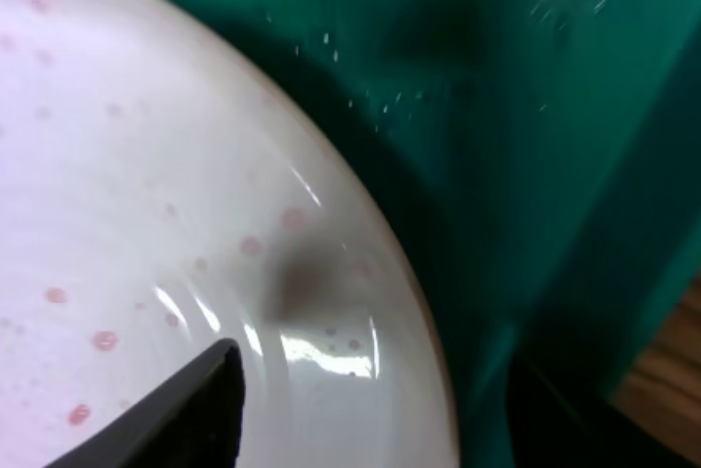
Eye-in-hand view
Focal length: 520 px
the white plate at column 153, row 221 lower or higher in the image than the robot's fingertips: higher
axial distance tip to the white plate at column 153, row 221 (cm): 2.0
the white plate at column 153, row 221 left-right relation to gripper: left
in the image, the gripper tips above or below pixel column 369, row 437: above
